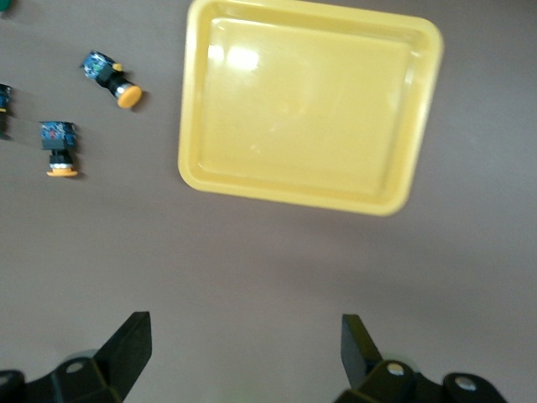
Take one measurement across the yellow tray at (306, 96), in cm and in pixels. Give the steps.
True size ≈ 33.9 cm
Edge pixels: (183, 86), (426, 120)
Size in the image = sqrt((426 - 183)^2 + (120 - 86)^2) = 245 px
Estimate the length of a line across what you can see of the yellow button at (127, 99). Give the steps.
True size ≈ 3.9 cm
Edge pixels: (120, 107), (139, 87)
Size in the image = sqrt((139 - 120)^2 + (107 - 87)^2) = 28 px
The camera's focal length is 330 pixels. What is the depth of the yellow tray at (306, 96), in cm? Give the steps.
Distance = focal length * true size / size in the image = 330 * 33.9 / 245 = 45.7 cm
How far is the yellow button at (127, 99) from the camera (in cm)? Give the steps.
Distance = focal length * true size / size in the image = 330 * 3.9 / 28 = 46.0 cm
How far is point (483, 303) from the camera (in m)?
0.534
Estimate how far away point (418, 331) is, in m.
0.550
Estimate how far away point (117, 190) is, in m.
0.510
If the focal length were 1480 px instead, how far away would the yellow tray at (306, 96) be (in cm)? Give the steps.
Distance = focal length * true size / size in the image = 1480 * 33.9 / 245 = 204.8 cm
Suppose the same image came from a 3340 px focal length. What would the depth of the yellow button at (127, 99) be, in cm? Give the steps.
Distance = focal length * true size / size in the image = 3340 * 3.9 / 28 = 465.2 cm
